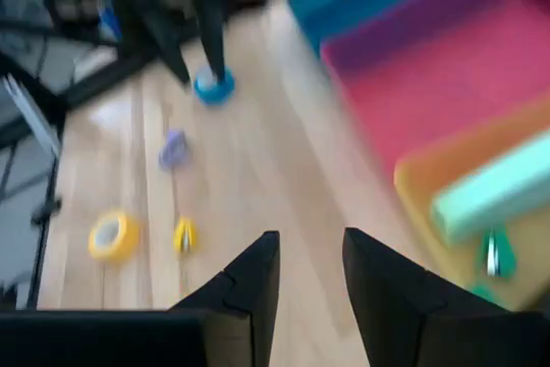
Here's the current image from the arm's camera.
> Determine whether the pale green stapler located at 511,186 is within 400 millimetres of the end-effector fingertips. Reply YES or NO.
YES
